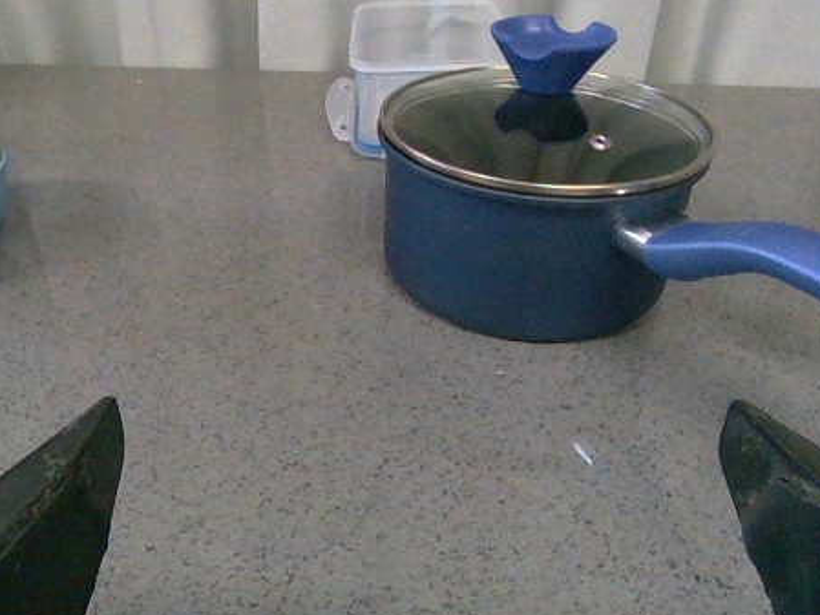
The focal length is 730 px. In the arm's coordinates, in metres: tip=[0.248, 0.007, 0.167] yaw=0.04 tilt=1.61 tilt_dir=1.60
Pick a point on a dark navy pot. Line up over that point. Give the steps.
Dark navy pot: pixel (543, 201)
Spot straight below the gripper: below the picture
Error right in the picture ≈ 0.074 m
Error up in the picture ≈ 0.206 m
Picture right, in the arm's axes = (cos(yaw), sin(yaw)) = (cos(0.04), sin(0.04)) = (0.999, 0.040)
Picture up, in the arm's axes = (-sin(yaw), cos(yaw)) = (-0.040, 0.999)
Move = error right × picture right + error up × picture up = 0.074 × (0.999, 0.040) + 0.206 × (-0.040, 0.999) = (0.066, 0.209) m
Target = tip + move = (0.248, 0.007) + (0.066, 0.209) = (0.314, 0.216) m
Length of the move = √(0.066² + 0.209²) = 0.219 m
Already lined up (within 0.02 m)? 0.219 ≥ 0.02, so no
